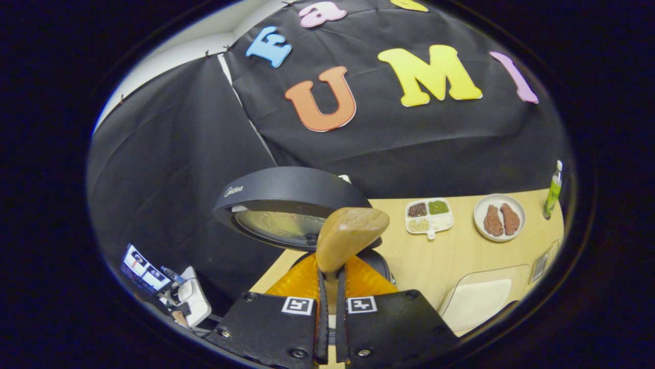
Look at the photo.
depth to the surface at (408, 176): 65.6 cm.
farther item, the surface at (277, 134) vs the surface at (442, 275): The surface at (277, 134).
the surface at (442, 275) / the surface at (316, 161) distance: 74.4 cm.
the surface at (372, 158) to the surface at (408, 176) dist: 18.0 cm.
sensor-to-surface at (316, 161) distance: 80.3 cm.
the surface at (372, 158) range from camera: 68.3 cm.
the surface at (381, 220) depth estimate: 8.6 cm.
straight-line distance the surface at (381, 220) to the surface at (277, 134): 84.2 cm.
